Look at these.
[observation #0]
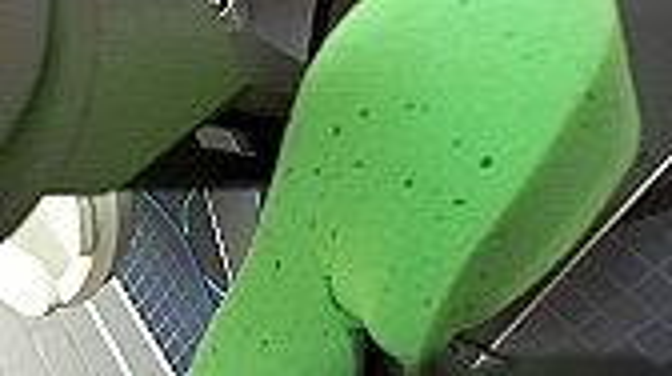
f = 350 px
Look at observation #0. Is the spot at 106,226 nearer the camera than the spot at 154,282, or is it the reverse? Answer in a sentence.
I'd say the spot at 106,226.
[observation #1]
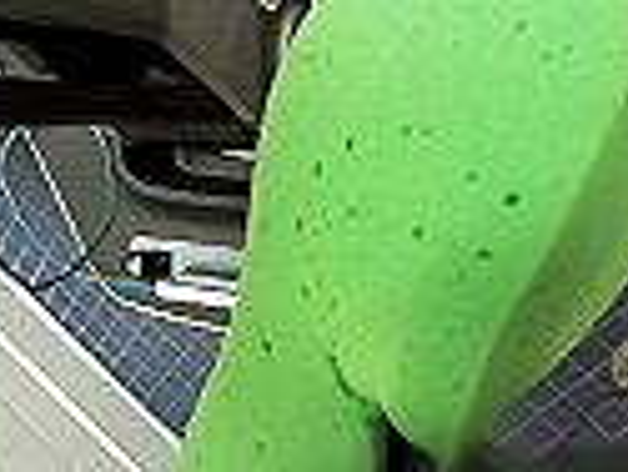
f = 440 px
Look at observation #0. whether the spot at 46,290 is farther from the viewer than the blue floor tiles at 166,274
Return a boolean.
False
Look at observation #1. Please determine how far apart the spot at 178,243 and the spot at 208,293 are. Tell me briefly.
Looks like 69 millimeters.
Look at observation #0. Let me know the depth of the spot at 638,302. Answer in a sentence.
I'd estimate 534 millimeters.
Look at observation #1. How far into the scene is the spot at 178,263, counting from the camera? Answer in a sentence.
The spot at 178,263 sits about 467 millimeters away.
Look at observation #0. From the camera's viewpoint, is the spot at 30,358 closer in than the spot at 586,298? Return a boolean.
False
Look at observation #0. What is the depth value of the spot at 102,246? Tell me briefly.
537 millimeters from the camera.
